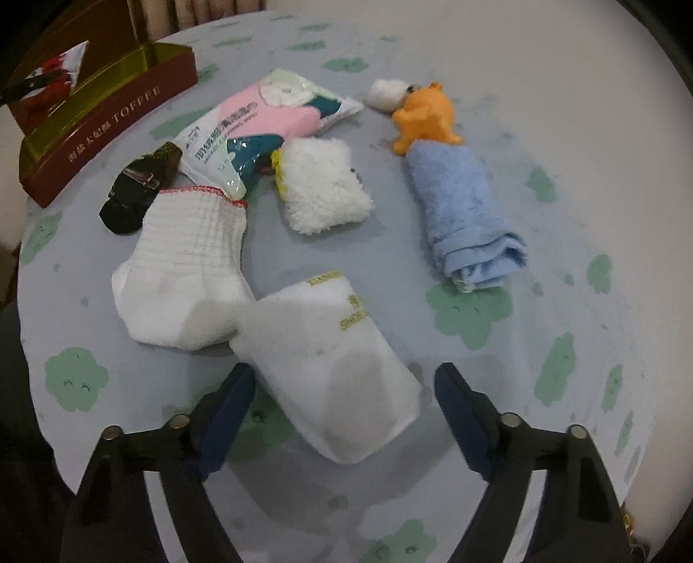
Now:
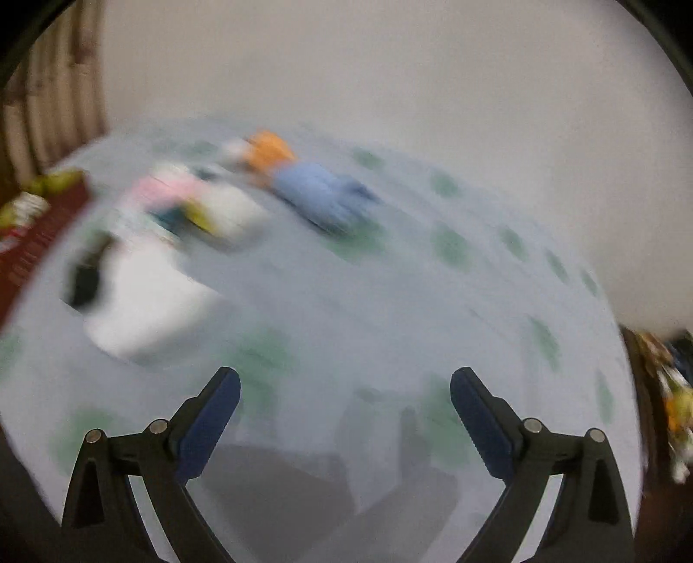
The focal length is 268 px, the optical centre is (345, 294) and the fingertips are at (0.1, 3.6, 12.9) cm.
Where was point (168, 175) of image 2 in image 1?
[279, 96]
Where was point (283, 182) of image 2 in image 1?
[421, 160]
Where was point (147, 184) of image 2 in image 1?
[246, 98]
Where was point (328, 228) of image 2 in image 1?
[442, 270]
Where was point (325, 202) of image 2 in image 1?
[459, 234]
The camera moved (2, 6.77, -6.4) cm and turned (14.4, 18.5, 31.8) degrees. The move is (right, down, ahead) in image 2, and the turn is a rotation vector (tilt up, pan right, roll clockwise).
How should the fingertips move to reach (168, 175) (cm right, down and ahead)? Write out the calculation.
Same point in image 1: (279, 96)
Lens distortion: too large to triangulate
Depth by eye ≈ 20.7 cm
Right of the camera ≈ -17.9 cm
Down from the camera ≈ -12.0 cm
From the fingertips = (right, down, depth) - fingertips = (-17.9, -12.0, 20.7) - (0.1, 3.6, 12.9) = (-18.0, -15.6, 7.8) cm
Between the fingers? no
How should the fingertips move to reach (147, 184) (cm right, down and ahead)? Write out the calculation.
Same point in image 1: (246, 98)
Lens distortion: too large to triangulate
Depth by eye ≈ 19.1 cm
Right of the camera ≈ -19.2 cm
Down from the camera ≈ -10.7 cm
From the fingertips = (right, down, depth) - fingertips = (-19.2, -10.7, 19.1) - (0.1, 3.6, 12.9) = (-19.3, -14.3, 6.2) cm
Between the fingers? no
